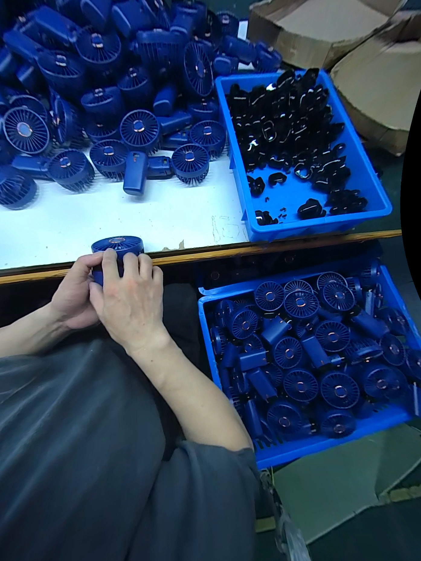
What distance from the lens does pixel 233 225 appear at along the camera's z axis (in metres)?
0.423

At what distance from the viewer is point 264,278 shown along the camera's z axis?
23.05 inches

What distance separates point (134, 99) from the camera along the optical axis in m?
0.422

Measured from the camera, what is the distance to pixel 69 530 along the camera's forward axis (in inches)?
4.44

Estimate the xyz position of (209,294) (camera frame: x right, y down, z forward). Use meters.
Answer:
(-0.004, 0.046, 0.571)

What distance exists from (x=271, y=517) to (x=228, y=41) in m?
1.916

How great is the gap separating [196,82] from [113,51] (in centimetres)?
17.6

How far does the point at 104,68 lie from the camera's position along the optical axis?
376 mm

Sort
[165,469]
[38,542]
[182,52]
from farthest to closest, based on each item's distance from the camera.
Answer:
1. [182,52]
2. [165,469]
3. [38,542]

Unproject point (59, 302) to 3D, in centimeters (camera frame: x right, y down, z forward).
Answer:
(-21.9, 3.2, 25.9)

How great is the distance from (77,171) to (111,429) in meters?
0.498

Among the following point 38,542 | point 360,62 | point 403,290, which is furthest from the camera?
point 403,290

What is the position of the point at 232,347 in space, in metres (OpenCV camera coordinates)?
(0.064, 0.197, 0.531)

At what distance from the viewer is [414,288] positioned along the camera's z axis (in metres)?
1.056

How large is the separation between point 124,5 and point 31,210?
18.32 inches

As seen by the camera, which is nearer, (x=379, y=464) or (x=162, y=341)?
(x=162, y=341)

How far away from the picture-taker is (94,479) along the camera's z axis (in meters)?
0.140

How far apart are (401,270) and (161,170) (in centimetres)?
138.5

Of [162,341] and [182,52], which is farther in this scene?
[182,52]

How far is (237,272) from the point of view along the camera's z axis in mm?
587

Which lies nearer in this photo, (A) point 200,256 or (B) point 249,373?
(A) point 200,256

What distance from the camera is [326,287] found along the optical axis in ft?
1.751

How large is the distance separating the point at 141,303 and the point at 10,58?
26.16 inches
